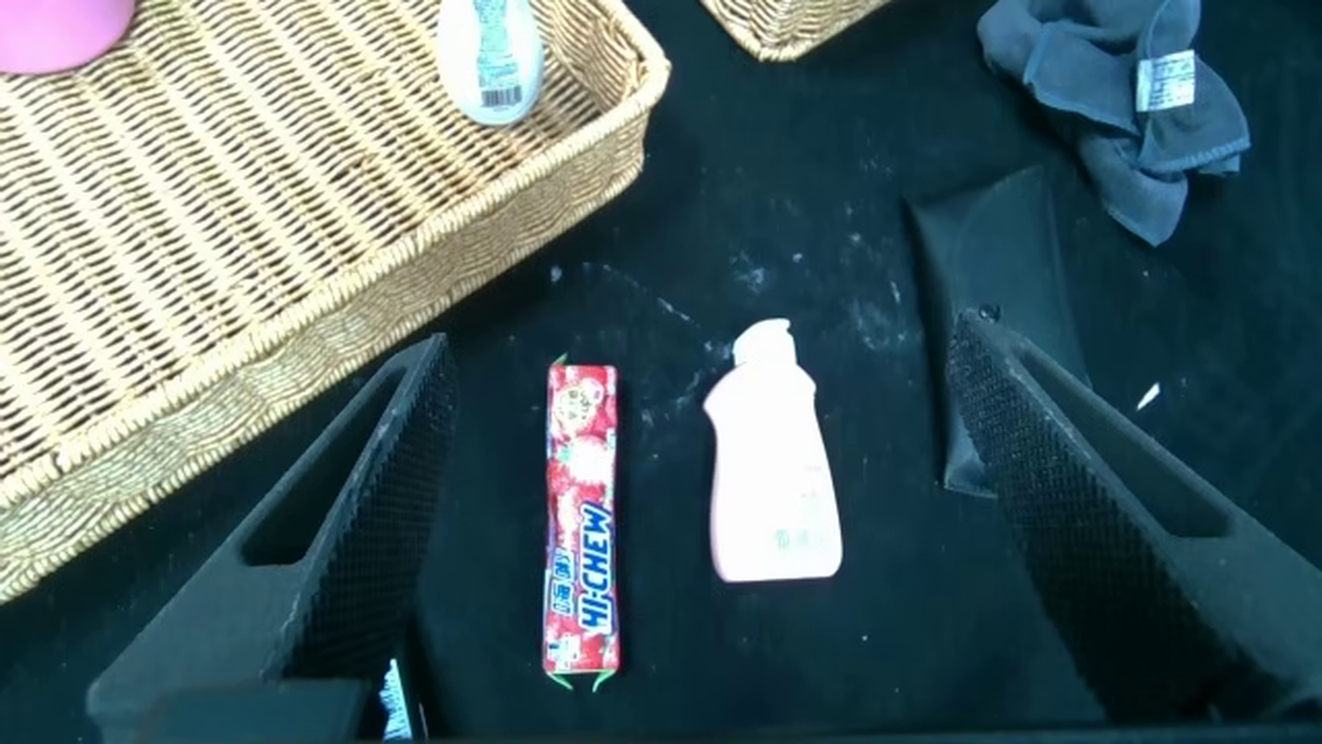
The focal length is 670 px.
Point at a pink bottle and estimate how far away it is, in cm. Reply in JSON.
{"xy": [771, 480], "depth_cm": 28.0}
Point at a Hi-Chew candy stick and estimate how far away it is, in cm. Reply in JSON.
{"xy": [583, 515], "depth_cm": 27.4}
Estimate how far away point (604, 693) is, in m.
0.271
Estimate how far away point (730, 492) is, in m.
0.281
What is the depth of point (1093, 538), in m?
0.082
